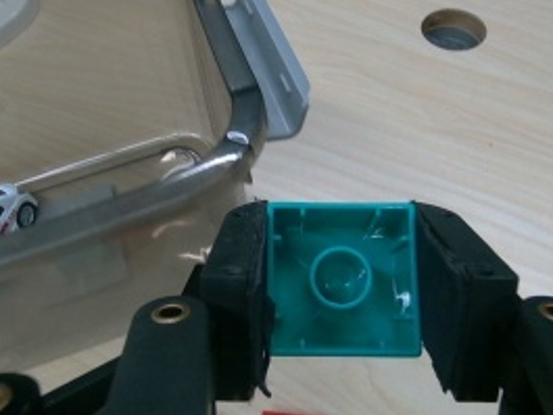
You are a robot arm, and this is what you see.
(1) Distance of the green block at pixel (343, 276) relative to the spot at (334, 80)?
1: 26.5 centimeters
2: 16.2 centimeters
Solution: 1
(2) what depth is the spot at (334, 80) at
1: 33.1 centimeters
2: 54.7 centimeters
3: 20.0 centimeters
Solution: 1
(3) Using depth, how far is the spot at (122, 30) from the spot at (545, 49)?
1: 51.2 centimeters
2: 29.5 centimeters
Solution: 2
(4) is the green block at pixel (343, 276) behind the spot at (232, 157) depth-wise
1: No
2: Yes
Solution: 1
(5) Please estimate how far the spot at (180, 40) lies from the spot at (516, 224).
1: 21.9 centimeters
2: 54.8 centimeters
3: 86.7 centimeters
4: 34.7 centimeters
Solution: 1
